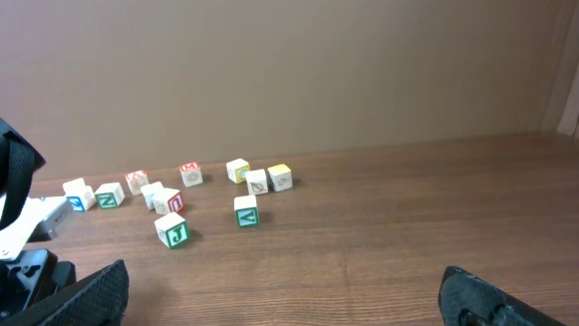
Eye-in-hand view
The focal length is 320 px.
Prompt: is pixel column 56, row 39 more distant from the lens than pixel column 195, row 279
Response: Yep

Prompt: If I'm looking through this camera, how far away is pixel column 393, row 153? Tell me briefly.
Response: Maybe 61.4 centimetres.

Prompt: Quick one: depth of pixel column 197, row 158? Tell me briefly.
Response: About 64.2 centimetres.

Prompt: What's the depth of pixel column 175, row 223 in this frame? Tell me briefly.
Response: About 40.7 centimetres from the camera.

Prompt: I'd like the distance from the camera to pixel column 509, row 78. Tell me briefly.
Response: It's about 60.1 centimetres away.

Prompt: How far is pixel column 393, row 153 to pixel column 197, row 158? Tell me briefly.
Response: roughly 38.0 centimetres

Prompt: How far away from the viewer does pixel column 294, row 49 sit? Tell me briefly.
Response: Pixel column 294, row 49 sits about 56.1 centimetres away.

